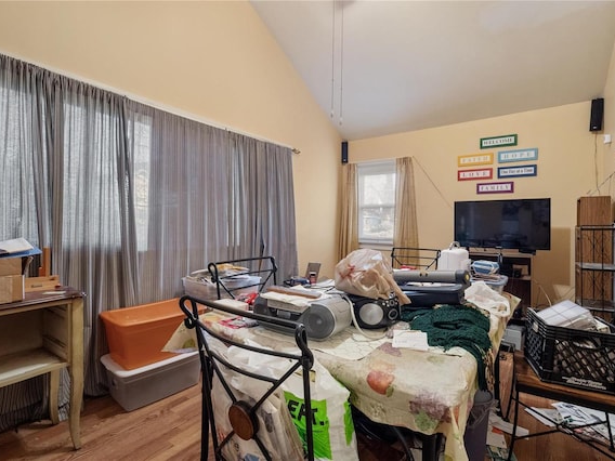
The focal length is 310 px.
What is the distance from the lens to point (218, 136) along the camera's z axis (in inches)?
113

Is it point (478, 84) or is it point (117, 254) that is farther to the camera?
point (478, 84)

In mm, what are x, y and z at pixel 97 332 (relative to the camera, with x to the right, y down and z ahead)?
(-1363, 669, 2086)

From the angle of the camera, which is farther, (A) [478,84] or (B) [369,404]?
(A) [478,84]

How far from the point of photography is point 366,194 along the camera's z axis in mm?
4640

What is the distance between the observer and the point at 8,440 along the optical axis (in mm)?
1664

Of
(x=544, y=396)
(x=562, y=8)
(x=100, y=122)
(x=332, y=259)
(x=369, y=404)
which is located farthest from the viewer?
(x=332, y=259)

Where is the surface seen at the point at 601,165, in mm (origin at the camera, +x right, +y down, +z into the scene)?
(2971, -661, 3020)

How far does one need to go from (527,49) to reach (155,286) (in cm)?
391

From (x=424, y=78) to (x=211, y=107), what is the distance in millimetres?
2319

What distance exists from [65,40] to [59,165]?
2.59 ft

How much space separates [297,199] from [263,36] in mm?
1828

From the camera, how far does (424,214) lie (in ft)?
13.3

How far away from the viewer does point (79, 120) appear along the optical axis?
2008 mm

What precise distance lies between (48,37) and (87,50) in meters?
0.20

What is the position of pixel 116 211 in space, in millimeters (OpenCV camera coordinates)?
(-1294, -129, 2167)

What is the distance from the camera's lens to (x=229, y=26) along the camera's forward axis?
9.89 ft

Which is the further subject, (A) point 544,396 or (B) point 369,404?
(A) point 544,396

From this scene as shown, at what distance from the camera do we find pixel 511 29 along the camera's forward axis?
108 inches

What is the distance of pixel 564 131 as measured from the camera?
3.20 meters

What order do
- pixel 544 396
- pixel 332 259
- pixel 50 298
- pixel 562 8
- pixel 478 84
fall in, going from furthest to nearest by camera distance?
1. pixel 332 259
2. pixel 478 84
3. pixel 562 8
4. pixel 50 298
5. pixel 544 396

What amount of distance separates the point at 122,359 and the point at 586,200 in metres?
3.73

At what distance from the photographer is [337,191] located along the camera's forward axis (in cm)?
466
